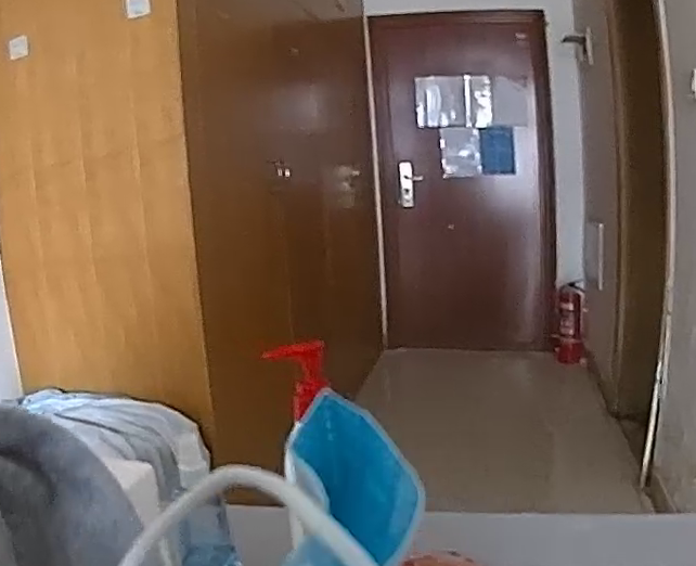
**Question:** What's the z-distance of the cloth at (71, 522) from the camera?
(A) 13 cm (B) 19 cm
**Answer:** (B) 19 cm

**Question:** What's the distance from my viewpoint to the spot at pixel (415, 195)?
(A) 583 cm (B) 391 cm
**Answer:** (B) 391 cm

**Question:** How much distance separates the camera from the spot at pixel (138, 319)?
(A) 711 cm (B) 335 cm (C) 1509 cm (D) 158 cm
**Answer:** (D) 158 cm

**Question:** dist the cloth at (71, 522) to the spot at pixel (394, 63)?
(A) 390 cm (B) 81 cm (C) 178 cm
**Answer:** (A) 390 cm

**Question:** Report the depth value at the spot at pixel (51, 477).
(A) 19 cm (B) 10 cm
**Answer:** (A) 19 cm

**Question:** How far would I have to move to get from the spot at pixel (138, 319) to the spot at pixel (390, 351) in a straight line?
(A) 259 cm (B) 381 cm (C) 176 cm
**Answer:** (A) 259 cm

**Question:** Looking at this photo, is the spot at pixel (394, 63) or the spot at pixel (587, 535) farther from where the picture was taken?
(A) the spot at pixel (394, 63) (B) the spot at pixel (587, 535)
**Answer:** (A) the spot at pixel (394, 63)

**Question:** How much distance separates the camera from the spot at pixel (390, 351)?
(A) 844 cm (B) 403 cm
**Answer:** (B) 403 cm

